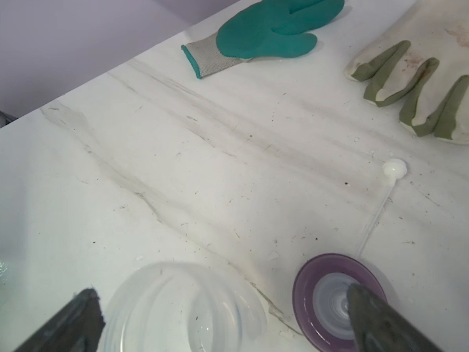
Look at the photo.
To center the white glove on the tool axis, the gripper moves 0.276 meters right and 0.062 meters up.
Projected onto the approach axis, the distance from the fingertips to the white glove comes to 0.256 meters.
